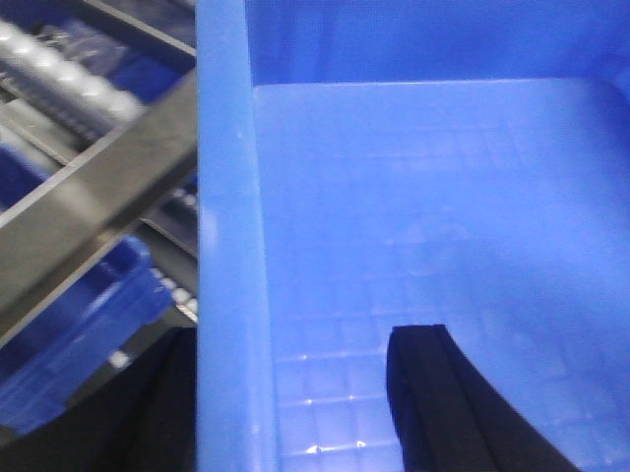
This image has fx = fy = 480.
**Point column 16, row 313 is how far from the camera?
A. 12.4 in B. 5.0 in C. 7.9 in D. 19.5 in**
A. 12.4 in

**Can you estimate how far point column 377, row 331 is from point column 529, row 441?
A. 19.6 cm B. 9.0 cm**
A. 19.6 cm

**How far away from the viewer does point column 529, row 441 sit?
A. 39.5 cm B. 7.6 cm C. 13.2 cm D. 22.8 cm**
B. 7.6 cm

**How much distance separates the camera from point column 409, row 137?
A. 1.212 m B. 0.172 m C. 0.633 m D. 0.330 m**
D. 0.330 m

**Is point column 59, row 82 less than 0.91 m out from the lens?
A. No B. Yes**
B. Yes

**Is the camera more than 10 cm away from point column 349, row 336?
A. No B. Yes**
B. Yes

